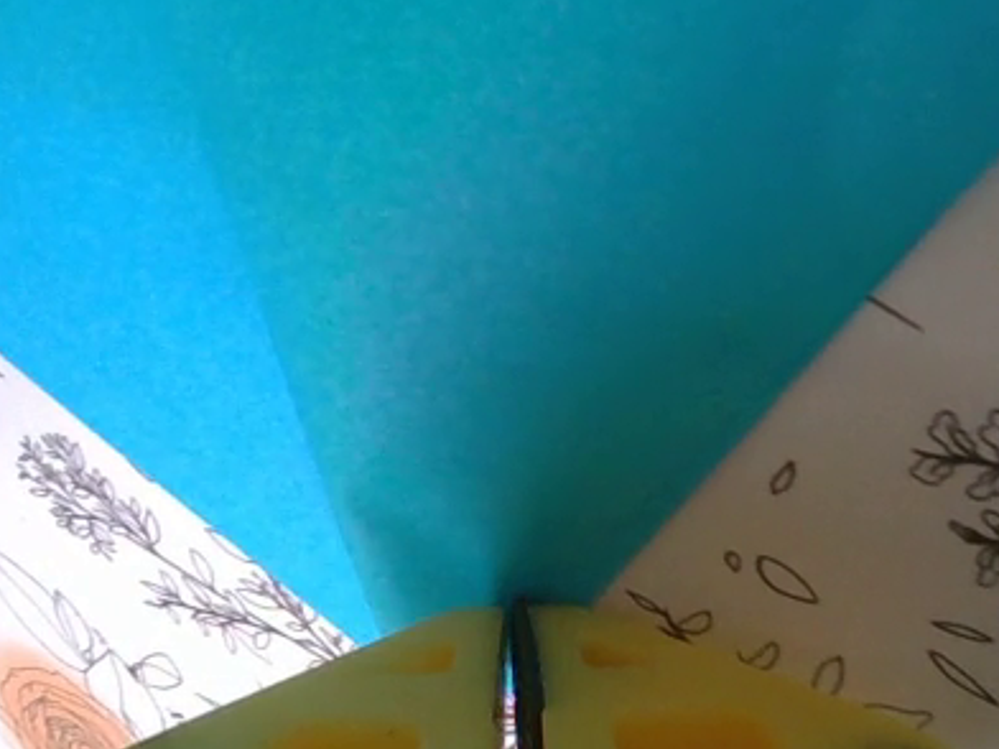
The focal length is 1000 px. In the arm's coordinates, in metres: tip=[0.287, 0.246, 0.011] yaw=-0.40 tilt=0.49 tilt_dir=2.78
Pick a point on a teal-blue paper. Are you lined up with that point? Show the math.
Teal-blue paper: at (386, 16)
Where the gripper would land: (525, 636)
Offset right in the image ≈ -0.010 m
Offset up in the image ≈ 0.058 m
Image right, in the arm's axes = (cos(yaw), sin(yaw)) = (cos(-0.40), sin(-0.40)) = (0.921, -0.389)
Image up, in the arm's axes = (-sin(yaw), cos(yaw)) = (0.389, 0.921)
Move = offset right × image right + offset up × image up = -0.010 × (0.921, -0.389) + 0.058 × (0.389, 0.921) = (0.013, 0.057) m
Target = tip + move = (0.287, 0.246) + (0.013, 0.057) = (0.300, 0.303) m
Distance to move = √(0.013² + 0.057²) = 0.058 m
Lined up (within 0.02 m)? 0.058 ≥ 0.02, so no
